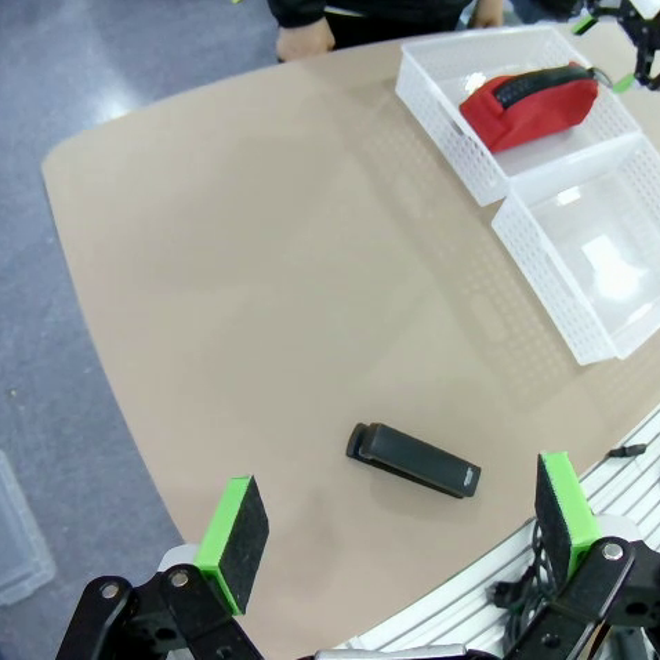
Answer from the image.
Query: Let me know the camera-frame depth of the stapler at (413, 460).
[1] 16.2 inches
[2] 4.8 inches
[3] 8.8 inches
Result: [1]
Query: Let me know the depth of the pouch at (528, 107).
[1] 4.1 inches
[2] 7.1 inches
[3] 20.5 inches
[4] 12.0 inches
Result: [3]
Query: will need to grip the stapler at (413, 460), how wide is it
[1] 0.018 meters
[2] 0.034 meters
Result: [2]
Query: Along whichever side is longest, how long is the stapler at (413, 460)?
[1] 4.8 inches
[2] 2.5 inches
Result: [1]
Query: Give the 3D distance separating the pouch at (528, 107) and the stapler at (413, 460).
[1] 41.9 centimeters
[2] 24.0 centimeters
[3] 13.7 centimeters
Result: [1]
